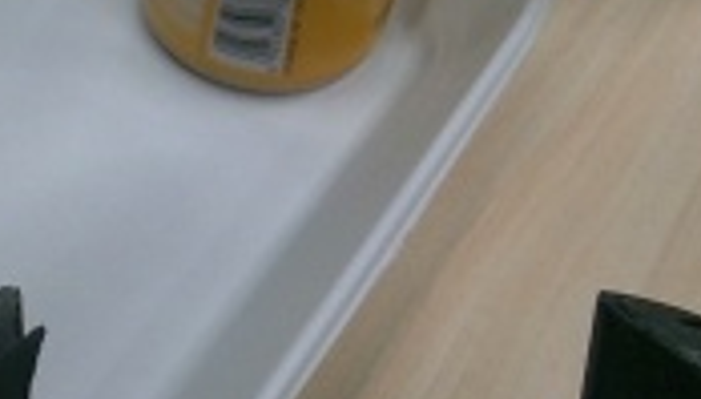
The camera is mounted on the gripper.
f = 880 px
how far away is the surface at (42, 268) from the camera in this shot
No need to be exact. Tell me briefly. Close to 7 inches.
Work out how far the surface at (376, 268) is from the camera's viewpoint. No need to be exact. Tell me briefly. About 6 inches.
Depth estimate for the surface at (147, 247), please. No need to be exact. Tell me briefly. Depth: 7 inches.
